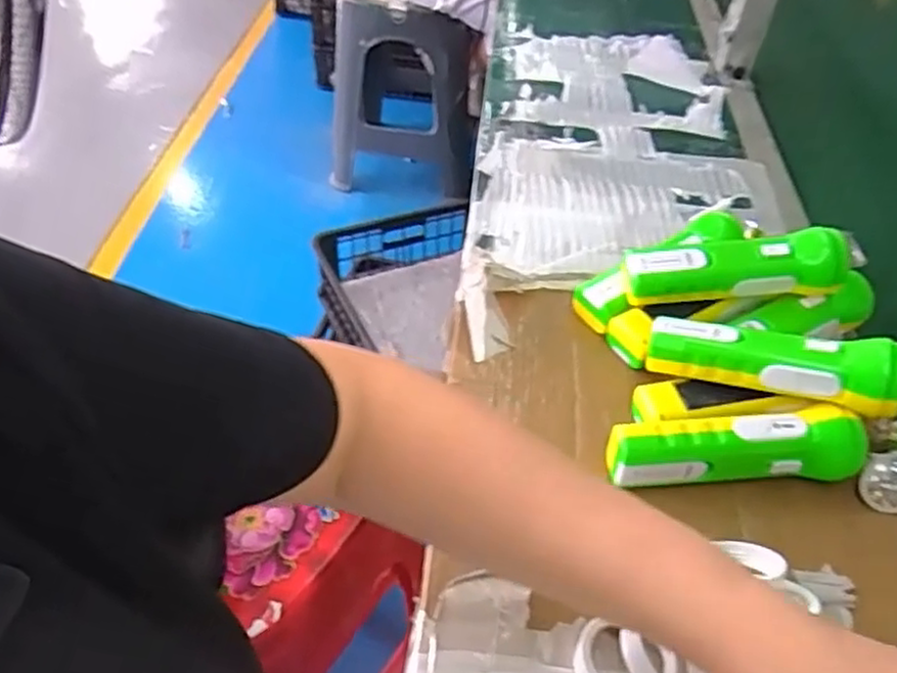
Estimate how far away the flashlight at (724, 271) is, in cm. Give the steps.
Opposite edges: (624, 286), (852, 255)
Actual size ≈ 17.7 cm
Size in the image = sqrt((852 - 624)^2 + (286 - 255)^2) = 230 px
Focal length ≈ 730 px
Distance from the camera = focal length * actual size / size in the image = 730 * 17.7 / 230 = 56.2 cm
